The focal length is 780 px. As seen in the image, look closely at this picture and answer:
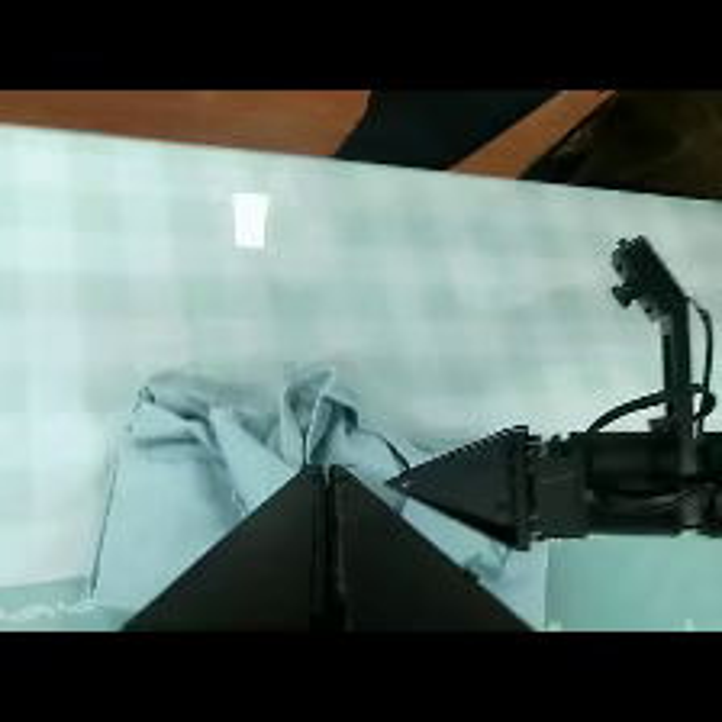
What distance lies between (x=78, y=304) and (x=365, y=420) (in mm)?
240

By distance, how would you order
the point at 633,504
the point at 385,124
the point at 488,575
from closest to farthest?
1. the point at 633,504
2. the point at 488,575
3. the point at 385,124

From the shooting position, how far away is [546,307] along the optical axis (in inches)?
30.37

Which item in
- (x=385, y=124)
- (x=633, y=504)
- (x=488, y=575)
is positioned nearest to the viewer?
(x=633, y=504)

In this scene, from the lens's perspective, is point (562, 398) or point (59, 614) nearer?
point (59, 614)

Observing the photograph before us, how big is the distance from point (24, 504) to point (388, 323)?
1.097ft

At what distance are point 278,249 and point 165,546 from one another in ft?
0.91

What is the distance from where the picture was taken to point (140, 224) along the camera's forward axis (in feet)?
2.07

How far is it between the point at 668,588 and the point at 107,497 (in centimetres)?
48.6

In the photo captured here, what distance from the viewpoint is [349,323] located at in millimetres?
669

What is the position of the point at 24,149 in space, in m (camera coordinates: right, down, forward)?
(-0.250, -0.179, 0.619)

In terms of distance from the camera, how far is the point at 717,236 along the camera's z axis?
942 mm

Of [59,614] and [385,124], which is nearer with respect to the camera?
[59,614]

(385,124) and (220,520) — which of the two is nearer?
(220,520)

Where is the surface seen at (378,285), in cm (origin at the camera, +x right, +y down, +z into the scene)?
(3.8, -8.0, 70.0)

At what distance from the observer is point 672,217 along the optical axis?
3.029ft

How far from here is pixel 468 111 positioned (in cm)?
85.4

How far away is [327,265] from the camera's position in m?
0.69

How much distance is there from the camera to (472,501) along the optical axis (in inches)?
17.07

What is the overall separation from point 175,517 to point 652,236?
2.115ft

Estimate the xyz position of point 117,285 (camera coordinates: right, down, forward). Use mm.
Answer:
(-169, -68, 598)

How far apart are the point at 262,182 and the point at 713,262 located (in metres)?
0.56

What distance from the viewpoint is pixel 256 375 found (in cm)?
61.1
